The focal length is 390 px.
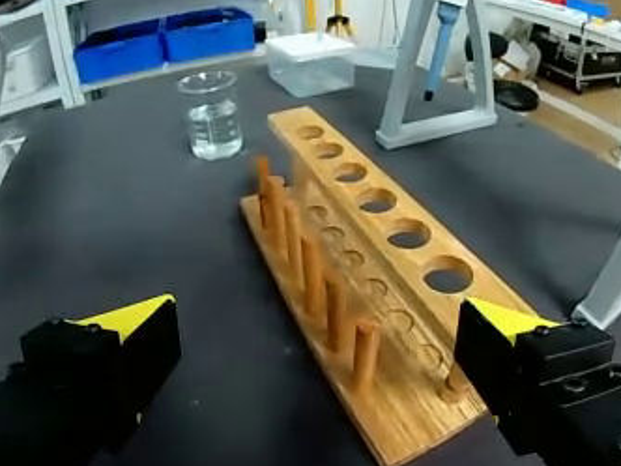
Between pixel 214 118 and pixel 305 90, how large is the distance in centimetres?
20.3

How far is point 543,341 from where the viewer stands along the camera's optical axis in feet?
0.233

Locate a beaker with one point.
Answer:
[210, 115]

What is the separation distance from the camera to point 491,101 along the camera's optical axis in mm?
431

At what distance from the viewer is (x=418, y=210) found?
190 millimetres

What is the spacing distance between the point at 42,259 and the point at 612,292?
0.438 meters

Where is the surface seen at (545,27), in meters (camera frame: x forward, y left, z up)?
(2.573, -2.012, 1.658)

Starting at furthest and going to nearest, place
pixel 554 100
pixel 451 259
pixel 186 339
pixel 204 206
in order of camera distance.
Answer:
1. pixel 554 100
2. pixel 204 206
3. pixel 186 339
4. pixel 451 259

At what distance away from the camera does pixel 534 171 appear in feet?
1.181

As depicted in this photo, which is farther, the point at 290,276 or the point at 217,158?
the point at 217,158

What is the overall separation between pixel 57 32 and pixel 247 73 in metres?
1.335

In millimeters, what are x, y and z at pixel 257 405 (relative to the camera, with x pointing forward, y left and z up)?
(205, 29, -97)

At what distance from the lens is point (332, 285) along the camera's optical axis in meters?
0.176

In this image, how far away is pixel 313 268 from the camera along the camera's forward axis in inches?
8.15

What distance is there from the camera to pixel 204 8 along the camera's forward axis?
1.943 meters

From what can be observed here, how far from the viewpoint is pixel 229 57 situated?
1627 millimetres

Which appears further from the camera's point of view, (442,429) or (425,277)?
(425,277)

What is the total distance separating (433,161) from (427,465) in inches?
11.77
